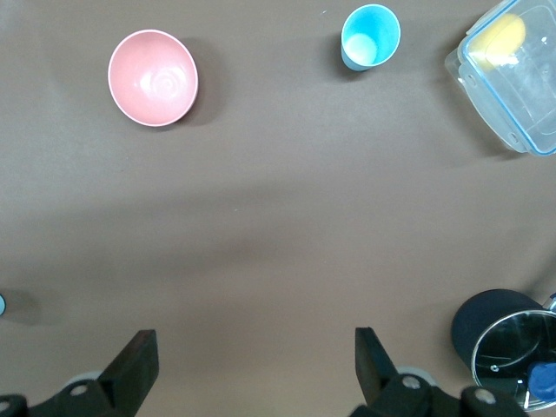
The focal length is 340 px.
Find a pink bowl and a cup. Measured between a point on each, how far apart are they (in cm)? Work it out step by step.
Pink bowl: pixel (153, 78), depth ≈ 52.9 cm
Cup: pixel (371, 32), depth ≈ 49.4 cm
Gap across the image ≈ 34.0 cm
Depth gap = 52.9 - 49.4 = 3.5 cm
Total distance = √(gap across the image² + depth gap²) = √(34.0² + 3.5²) = 34.2 cm
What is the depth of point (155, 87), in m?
0.53
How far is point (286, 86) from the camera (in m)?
0.53
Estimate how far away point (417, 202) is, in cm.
55.4
